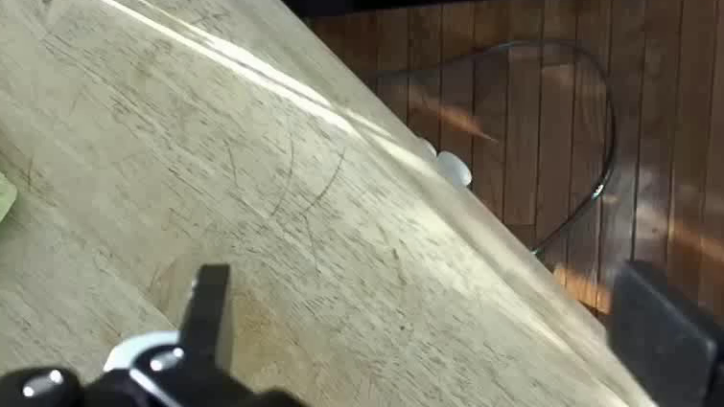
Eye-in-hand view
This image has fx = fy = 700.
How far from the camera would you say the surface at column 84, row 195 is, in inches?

I'd say 15.7 inches.

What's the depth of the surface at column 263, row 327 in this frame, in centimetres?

I'd estimate 40.7 centimetres.

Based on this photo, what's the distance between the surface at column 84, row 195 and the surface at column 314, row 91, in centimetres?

Close to 14.7 centimetres.

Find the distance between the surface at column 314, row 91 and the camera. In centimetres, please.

Somewhere near 39.1 centimetres.

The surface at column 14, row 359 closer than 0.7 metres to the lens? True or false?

True.

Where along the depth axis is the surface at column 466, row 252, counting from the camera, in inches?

Close to 15.8 inches.

